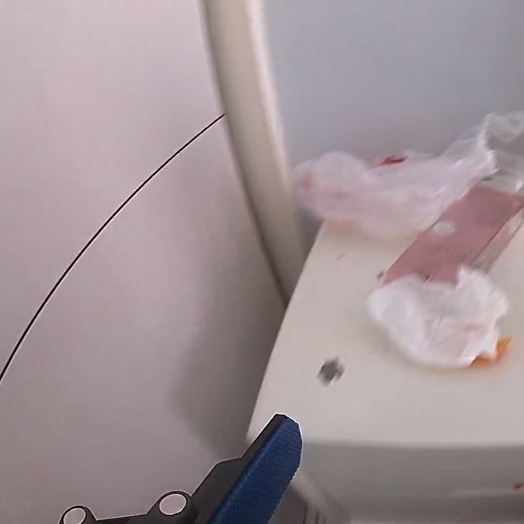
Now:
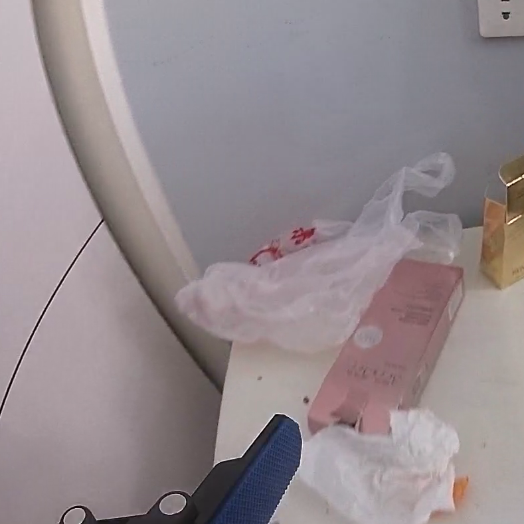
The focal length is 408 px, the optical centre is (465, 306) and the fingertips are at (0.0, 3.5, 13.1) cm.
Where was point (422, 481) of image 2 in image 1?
[472, 332]
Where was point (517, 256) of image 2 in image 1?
out of view
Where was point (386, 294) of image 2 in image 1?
[461, 205]
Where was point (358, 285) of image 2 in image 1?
[442, 191]
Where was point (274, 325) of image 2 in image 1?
[369, 207]
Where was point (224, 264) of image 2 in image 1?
[337, 153]
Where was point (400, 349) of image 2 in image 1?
[468, 241]
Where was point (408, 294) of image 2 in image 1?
[478, 208]
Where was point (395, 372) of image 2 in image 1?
[462, 253]
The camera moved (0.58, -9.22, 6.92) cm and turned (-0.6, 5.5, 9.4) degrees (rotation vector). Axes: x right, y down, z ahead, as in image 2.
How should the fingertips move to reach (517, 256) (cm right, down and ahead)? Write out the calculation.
Match in image 1: out of view, so can't triangulate
Estimated depth ≈ 34.9 cm
Right of the camera = (x - centre x) × depth / focal length = (517 - 465) × 34.9 / 408 = 4.4 cm
Down from the camera = (y - centre y) × depth / focal length = (256 - 306) × 34.9 / 408 = -4.3 cm
Offset = (right, down, depth) - fingertips = (4.4, -4.3, 34.9) - (0.0, 3.5, 13.1) = (4.4, -7.8, 21.8) cm
Between the fingers? no
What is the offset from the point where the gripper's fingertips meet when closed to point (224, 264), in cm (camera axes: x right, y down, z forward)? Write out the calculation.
Match in image 1: (337, 153)
Lens distortion: too large to triangulate
Estimated depth ≈ 26.3 cm
Right of the camera ≈ -17.9 cm
Down from the camera ≈ -3.1 cm
Offset = (right, down, depth) - fingertips = (-17.9, -3.1, 26.3) - (0.0, 3.5, 13.1) = (-17.9, -6.6, 13.2) cm
Between the fingers? no
